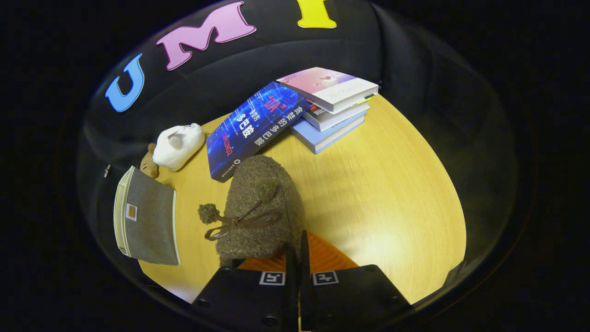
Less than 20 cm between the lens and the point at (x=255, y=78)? no
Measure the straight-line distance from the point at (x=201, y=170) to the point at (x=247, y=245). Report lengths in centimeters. My estimate is 36.8 cm.
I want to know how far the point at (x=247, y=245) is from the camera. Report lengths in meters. 0.095 m.
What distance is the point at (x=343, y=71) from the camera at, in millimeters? About 508 mm from the camera.
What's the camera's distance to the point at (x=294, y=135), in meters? Estimated at 0.346 m.
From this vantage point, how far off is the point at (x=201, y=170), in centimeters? Approximately 36.5 cm.
